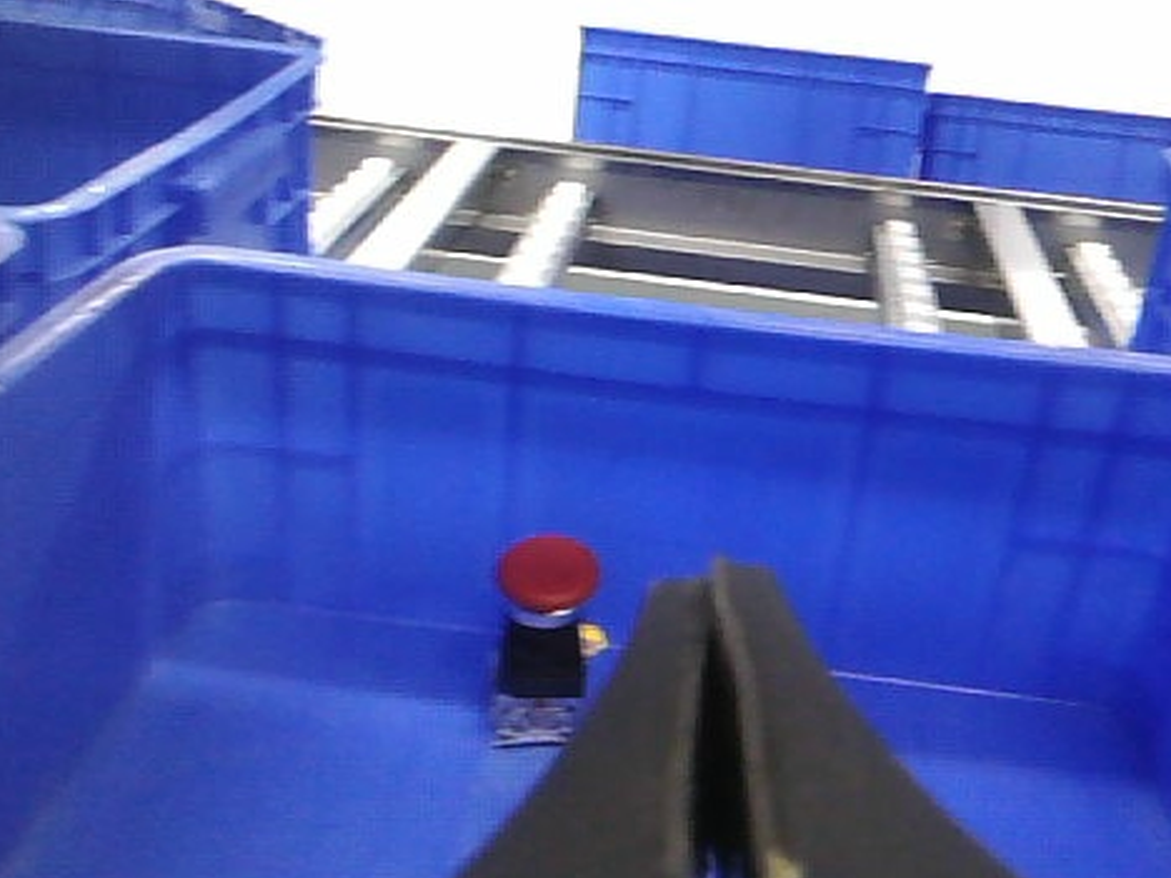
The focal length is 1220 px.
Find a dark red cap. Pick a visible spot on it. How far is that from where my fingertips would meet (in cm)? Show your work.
Where the fingertips would meet: at (712, 664), depth ≈ 11.7 cm
Dark red cap: at (549, 571), depth ≈ 44.0 cm
Ahead = object depth − fingertip depth = 44.0 − 11.7 = 32.3 cm
Right of the fingertips ≈ -5.7 cm
Down from the fingertips ≈ 5.4 cm
Total distance = √(ahead² + right² + down²) = √(32.3² + (-5.7)² + 5.4²) = 33.2 cm
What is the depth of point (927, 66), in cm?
128.7
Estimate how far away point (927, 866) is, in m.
0.069
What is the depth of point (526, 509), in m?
0.489
